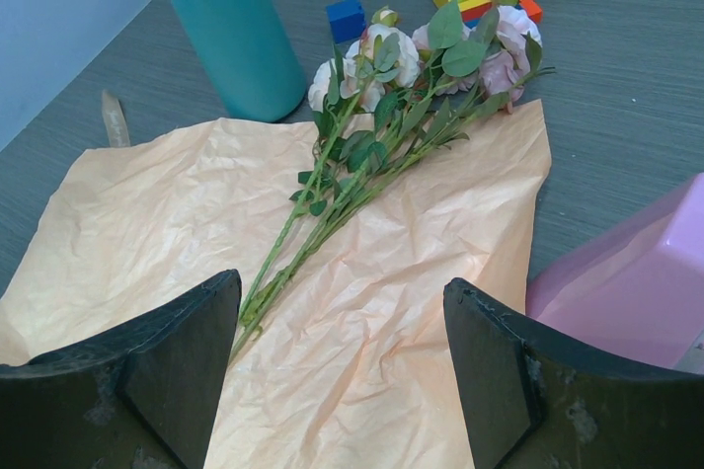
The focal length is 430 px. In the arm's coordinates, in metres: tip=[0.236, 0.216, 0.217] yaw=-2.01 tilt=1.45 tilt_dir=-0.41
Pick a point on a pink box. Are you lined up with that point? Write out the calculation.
Pink box: at (652, 293)
Where the gripper would land, going straight down: (405, 399)
Offset right in the picture ≈ 0.109 m
Offset up in the picture ≈ -0.001 m
Picture right, in the arm's axes = (cos(yaw), sin(yaw)) = (cos(-2.01), sin(-2.01)) = (-0.425, -0.905)
Picture up, in the arm's axes = (-sin(yaw), cos(yaw)) = (0.905, -0.425)
Move = offset right × picture right + offset up × picture up = 0.109 × (-0.425, -0.905) + (-0.001) × (0.905, -0.425) = (-0.047, -0.098) m
Target = tip + move = (0.236, 0.216) + (-0.047, -0.098) = (0.189, 0.118) m
Length of the move = √((-0.047)² + (-0.098)²) = 0.109 m
Lined up (within 0.02 m)? 0.109 ≥ 0.02, so no
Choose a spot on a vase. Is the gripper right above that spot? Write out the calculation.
Vase: at (233, 29)
Where the gripper would land, going straight down: (405, 399)
Offset right in the picture ≈ -0.121 m
Offset up in the picture ≈ 0.305 m
Picture right, in the arm's axes = (cos(yaw), sin(yaw)) = (cos(-2.01), sin(-2.01)) = (-0.425, -0.905)
Picture up, in the arm's axes = (-sin(yaw), cos(yaw)) = (0.905, -0.425)
Move = offset right × picture right + offset up × picture up = -0.121 × (-0.425, -0.905) + 0.305 × (0.905, -0.425) = (0.327, -0.020) m
Target = tip + move = (0.236, 0.216) + (0.327, -0.020) = (0.563, 0.196) m
Length of the move = √(0.327² + (-0.020)²) = 0.328 m
Lined up (within 0.02 m)? 0.328 ≥ 0.02, so no
